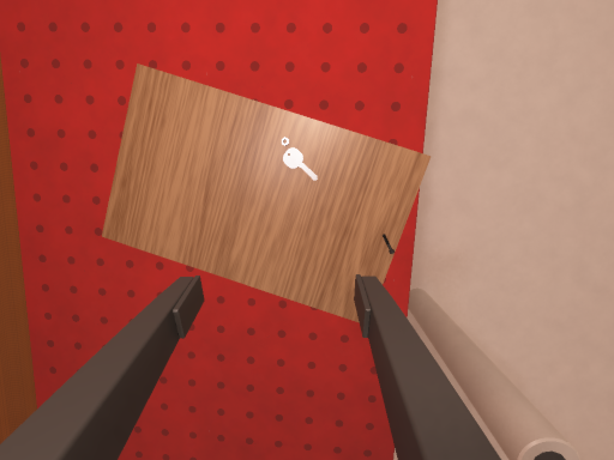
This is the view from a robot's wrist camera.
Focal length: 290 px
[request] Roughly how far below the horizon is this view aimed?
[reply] 81°.
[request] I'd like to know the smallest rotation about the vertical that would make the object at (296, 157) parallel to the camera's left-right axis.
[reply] 42°.
